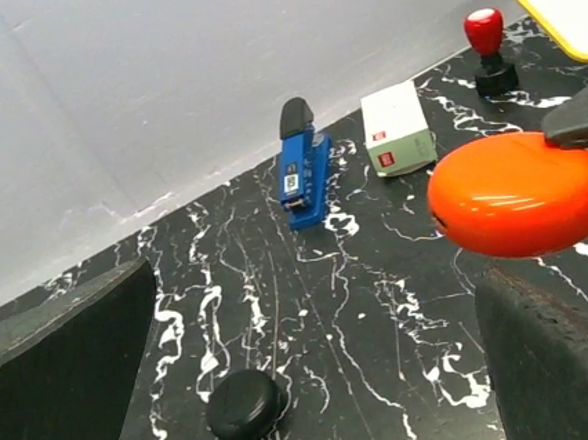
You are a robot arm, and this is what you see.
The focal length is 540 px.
**Could you tell me the width of the black round disc at x=243, y=407? Report lengths in cm. Use a full sentence.**
To grasp the black round disc at x=243, y=407, the gripper must open about 4.7 centimeters.

**What is the depth value of the black round disc at x=243, y=407? Report lengths in cm. Use a full sentence.**
The camera depth at the black round disc at x=243, y=407 is 33.2 centimeters.

